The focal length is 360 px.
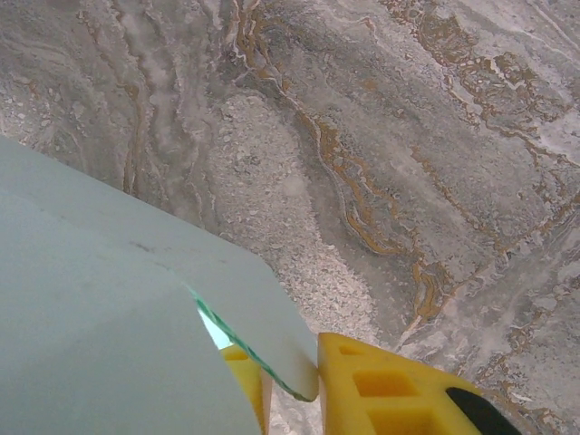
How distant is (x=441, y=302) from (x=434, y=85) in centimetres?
12.3

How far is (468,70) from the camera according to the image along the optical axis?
0.20 m

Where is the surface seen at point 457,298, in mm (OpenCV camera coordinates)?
(88, 43, 187)

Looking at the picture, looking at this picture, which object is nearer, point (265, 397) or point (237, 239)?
point (265, 397)

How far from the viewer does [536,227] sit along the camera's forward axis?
0.625 feet

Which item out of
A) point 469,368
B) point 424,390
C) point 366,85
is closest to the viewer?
point 424,390

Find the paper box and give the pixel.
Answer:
(136, 299)

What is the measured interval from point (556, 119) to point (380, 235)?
121mm

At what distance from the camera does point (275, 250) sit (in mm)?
194

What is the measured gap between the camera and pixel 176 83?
0.21 metres

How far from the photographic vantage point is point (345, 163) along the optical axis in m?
0.20

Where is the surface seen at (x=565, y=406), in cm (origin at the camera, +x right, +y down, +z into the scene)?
(13.8, 9.5, 17.7)

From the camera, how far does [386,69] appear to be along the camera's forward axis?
0.21 m

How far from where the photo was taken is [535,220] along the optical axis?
0.19 metres

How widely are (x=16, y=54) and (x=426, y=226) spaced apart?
0.27 metres

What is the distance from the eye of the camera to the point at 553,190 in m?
0.19

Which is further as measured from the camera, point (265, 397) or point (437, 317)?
point (437, 317)

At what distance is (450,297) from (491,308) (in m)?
0.02
